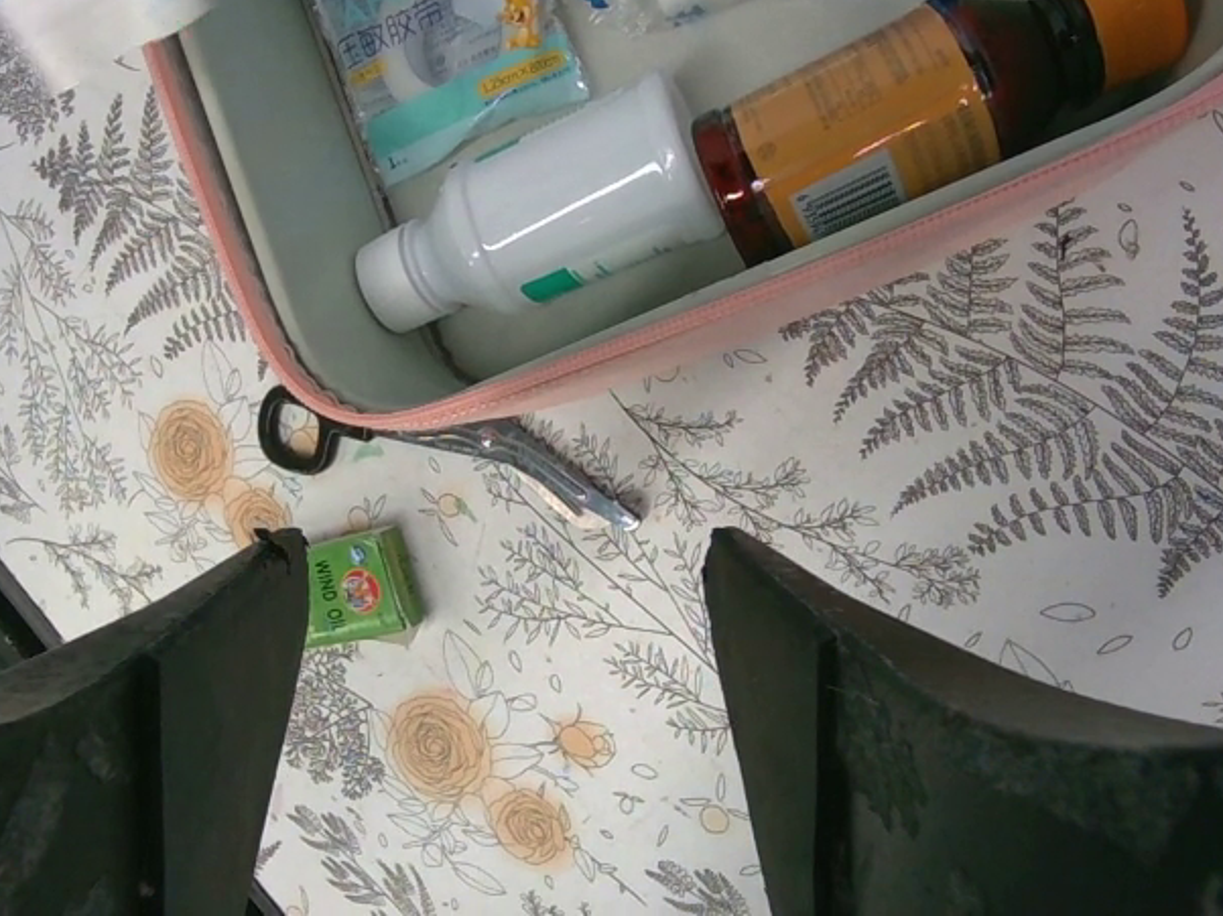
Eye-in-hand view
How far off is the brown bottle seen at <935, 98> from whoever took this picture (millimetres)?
188 millimetres
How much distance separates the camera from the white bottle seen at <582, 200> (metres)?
0.221 metres
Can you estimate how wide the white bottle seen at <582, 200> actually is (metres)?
0.041 metres
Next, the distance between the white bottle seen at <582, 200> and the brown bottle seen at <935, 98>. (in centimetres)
8.2 centimetres
